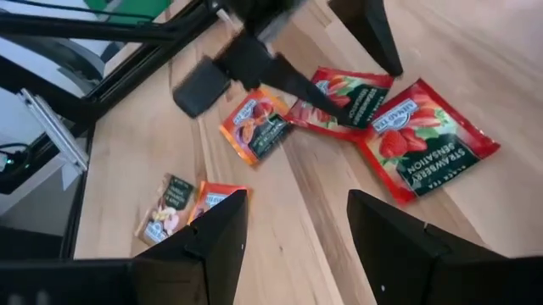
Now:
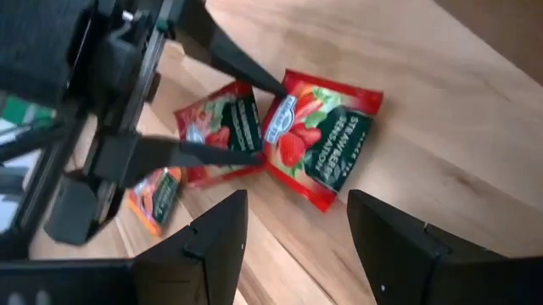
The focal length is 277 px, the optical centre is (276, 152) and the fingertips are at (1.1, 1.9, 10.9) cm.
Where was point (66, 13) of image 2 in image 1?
out of view
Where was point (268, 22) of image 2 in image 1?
[437, 29]
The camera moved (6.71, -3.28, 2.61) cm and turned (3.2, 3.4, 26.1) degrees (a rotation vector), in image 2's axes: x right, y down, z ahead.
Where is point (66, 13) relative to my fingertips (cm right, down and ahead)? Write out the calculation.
Same point in image 1: out of view, so can't triangulate
Estimated depth ≈ 9.1 cm
Right of the camera = (x - centre x) × depth / focal length = (66 - 276) × 9.1 / 277 = -6.9 cm
Down from the camera = (y - centre y) × depth / focal length = (13 - 152) × 9.1 / 277 = -4.6 cm
Offset = (right, down, depth) - fingertips = (-6.9, -4.6, 9.1) - (1.1, 1.9, 10.9) = (-8.0, -6.5, -1.8) cm
Between the fingers? no
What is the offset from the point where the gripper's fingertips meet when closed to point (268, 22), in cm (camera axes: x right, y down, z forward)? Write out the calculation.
Same point in image 1: (437, 29)
Lens distortion: small
Corrected for the turn = (437, 29) rotated by (-3.2, -3.4, -26.1) degrees = (350, -2)
Shift in x = 350 - 268 = 82 px
Pixels from centre = 350 - 276 = 74 px
Depth = (focal length × move right - pixels from centre × move ahead) / shift = (277 × 6.71 - 74 × 2.61) / 82 = (1858.67 - 193.14) / 82 = 1665.53 / 82 = 20.3 cm
Right of the camera = (x - centre x) × depth / focal length = (268 - 276) × 20.3 / 277 = -0.6 cm
Down from the camera = (y - centre y) × depth / focal length = (22 - 152) × 20.3 / 277 = -9.5 cm
Offset = (right, down, depth) - fingertips = (-0.6, -9.5, 20.3) - (1.1, 1.9, 10.9) = (-1.7, -11.4, 9.4) cm
Between the fingers? no
